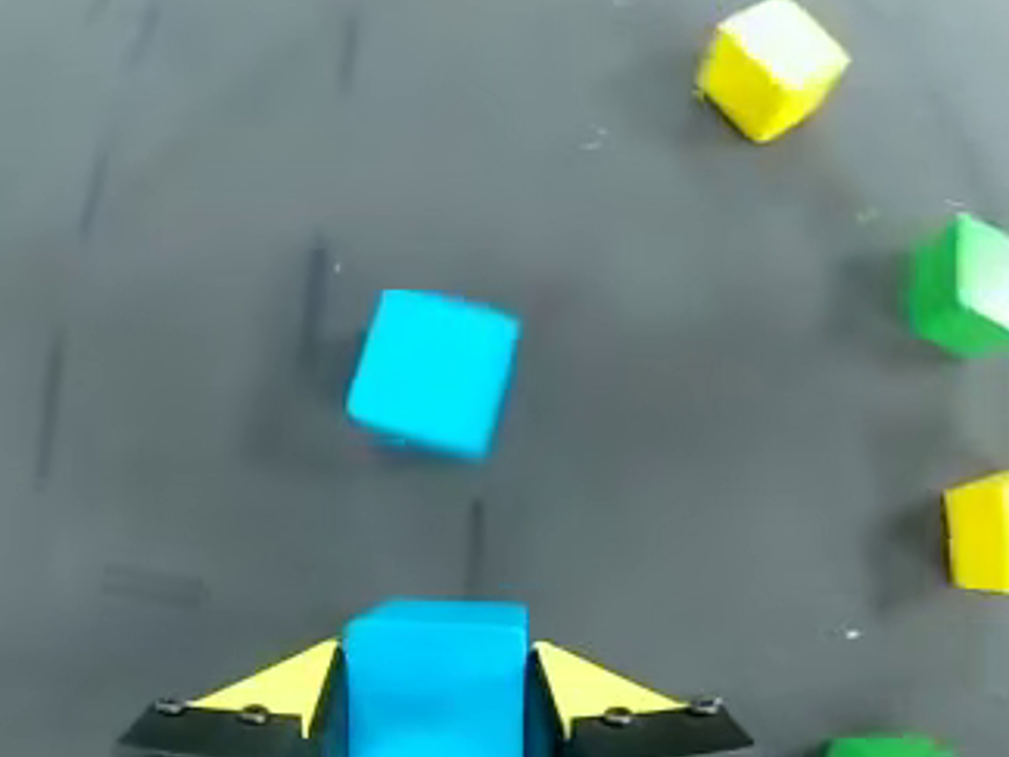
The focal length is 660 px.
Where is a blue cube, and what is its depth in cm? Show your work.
Position in the image: (437, 359)
Endpoints: (412, 444), (452, 300)
Size in pixels = √((452 - 412)² + (444 - 300)²) = 149 px
True size ≈ 3.3 cm
Distance = focal length × true size / size in pixels = 660 × 3.3 / 149 = 14.6 cm
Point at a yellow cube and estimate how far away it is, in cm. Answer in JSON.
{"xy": [773, 60], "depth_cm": 14.9}
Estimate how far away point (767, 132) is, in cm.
16.9
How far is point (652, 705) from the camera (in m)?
0.082
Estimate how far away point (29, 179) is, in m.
0.195
